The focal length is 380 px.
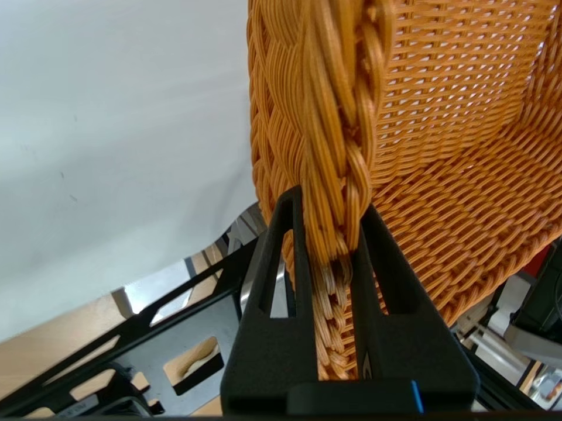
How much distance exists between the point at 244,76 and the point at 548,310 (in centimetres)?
63.9

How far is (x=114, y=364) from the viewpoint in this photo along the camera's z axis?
0.315 m

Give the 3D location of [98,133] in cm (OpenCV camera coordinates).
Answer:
(-10.5, -4.5, 22.2)

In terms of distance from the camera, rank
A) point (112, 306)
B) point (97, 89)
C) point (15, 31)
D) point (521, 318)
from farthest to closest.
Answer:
point (521, 318)
point (112, 306)
point (97, 89)
point (15, 31)

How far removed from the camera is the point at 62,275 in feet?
0.824

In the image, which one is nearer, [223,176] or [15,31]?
[15,31]

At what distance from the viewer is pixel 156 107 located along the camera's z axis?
23.4cm

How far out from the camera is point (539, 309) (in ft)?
2.023

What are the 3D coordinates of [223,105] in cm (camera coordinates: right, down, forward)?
(-3.8, -7.1, 25.9)

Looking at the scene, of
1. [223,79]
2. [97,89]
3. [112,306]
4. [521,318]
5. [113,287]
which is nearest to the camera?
[97,89]

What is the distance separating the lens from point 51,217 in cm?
23.0

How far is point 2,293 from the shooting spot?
0.235 metres

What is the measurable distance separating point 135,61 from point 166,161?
6.5 cm

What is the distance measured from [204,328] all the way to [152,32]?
0.255m

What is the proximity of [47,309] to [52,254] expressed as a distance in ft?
0.142

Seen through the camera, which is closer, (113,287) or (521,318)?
(113,287)

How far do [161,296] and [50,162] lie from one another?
146 mm

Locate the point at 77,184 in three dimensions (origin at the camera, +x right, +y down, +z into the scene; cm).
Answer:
(-12.1, -1.5, 22.9)

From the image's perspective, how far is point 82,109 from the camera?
212 mm

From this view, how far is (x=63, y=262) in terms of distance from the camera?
0.248m

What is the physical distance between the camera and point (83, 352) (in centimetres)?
31.7

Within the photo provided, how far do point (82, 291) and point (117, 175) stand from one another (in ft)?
0.292

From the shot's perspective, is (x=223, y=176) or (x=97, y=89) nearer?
(x=97, y=89)
